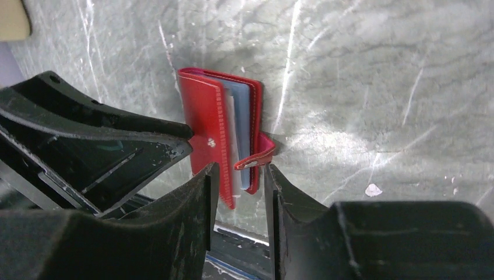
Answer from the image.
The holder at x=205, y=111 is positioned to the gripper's left.
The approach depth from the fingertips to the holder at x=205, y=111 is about 5.8cm.
